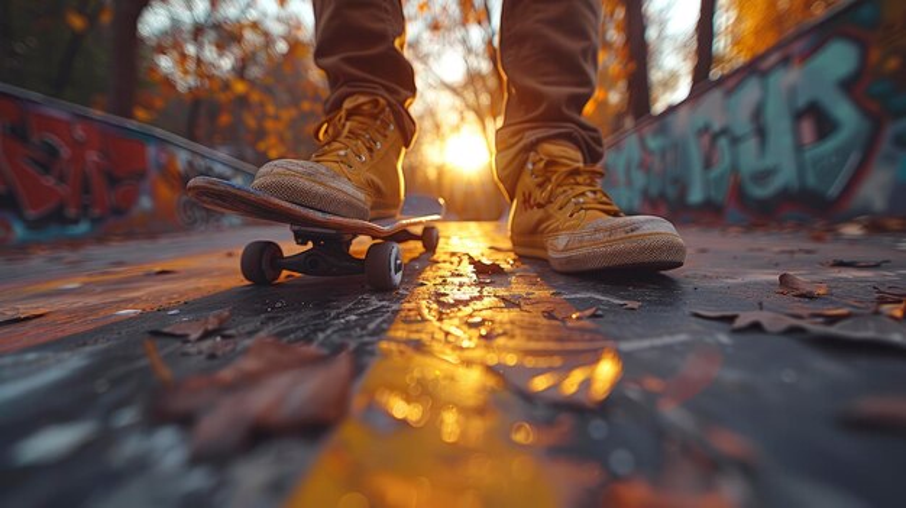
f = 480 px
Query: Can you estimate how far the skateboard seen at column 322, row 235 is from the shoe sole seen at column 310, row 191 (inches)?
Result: 3.1 inches
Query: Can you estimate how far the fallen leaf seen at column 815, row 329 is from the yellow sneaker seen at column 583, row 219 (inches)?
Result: 12.9 inches
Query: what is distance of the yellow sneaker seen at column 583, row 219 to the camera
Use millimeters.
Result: 662 millimeters
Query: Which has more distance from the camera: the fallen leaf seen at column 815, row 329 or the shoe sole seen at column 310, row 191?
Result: The shoe sole
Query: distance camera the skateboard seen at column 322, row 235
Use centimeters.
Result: 63.3 centimeters
